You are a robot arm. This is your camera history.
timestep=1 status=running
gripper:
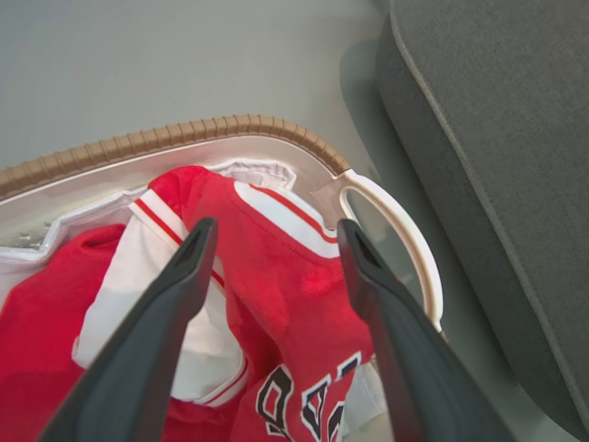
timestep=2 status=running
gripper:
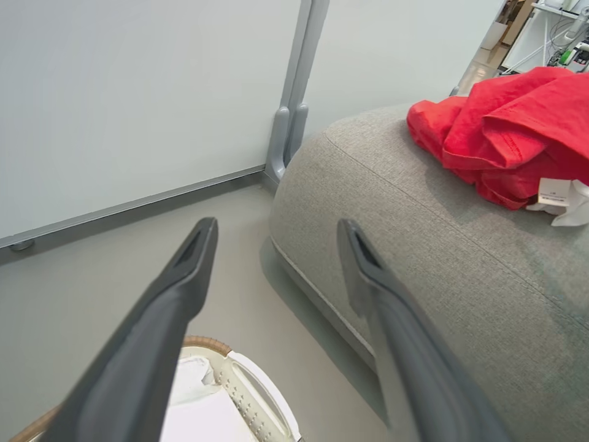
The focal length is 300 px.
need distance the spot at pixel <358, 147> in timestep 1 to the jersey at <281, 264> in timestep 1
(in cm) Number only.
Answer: 31.7
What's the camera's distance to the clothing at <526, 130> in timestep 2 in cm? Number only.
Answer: 29.3
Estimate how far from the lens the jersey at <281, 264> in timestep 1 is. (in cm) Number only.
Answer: 13.3
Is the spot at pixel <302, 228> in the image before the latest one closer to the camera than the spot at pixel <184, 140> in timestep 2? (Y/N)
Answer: Y
